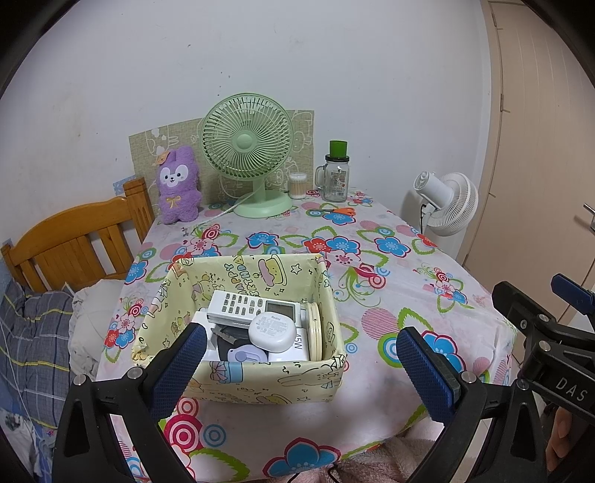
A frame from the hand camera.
the surface at <420, 310> depth from viewpoint	12.9 inches
estimated 3D distance, the surface at <253, 320> to the surface at <109, 311>	15.9 inches
point-to-point distance the surface at <268, 177>–the surface at <420, 310>	23.8 inches
the surface at <351, 219> depth estimate	23.1 inches
depth to the surface at <487, 313>	11.7 inches
depth diff the surface at <234, 199> - the surface at <109, 311>	13.1 inches
closest to lens, the surface at <268, 177> or the surface at <253, 320>	The surface at <253, 320>
